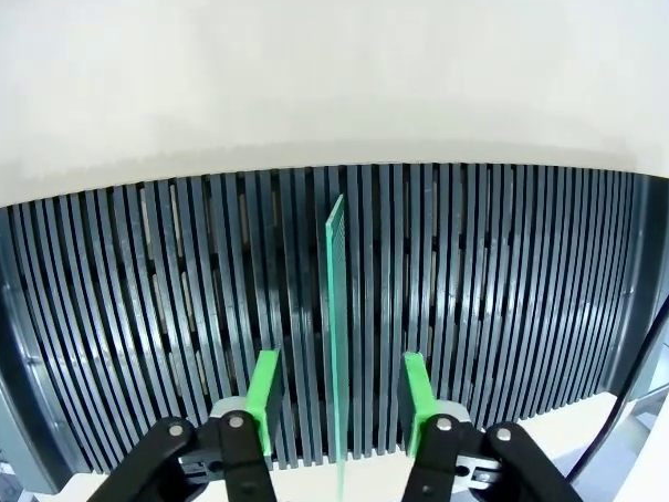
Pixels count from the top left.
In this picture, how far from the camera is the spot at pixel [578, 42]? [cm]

21 centimeters

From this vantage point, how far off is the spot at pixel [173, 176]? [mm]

190 millimeters

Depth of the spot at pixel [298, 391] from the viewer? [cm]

21 centimeters

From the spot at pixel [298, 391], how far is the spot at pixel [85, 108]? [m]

0.19 meters

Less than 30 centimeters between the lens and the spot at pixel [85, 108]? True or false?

True

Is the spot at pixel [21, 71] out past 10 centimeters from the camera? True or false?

True

